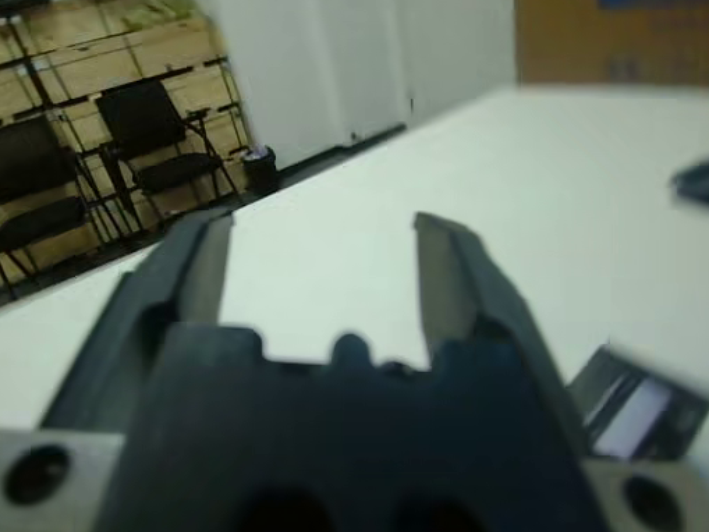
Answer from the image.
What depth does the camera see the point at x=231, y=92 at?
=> Approximately 282.7 cm.
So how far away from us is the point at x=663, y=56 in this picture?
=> Approximately 166.6 cm.
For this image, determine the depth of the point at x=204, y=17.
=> I'd say 263.5 cm.
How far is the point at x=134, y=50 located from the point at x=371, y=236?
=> My estimate is 278.2 cm.
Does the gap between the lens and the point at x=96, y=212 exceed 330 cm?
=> no
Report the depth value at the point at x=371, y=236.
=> Estimated at 49.8 cm.
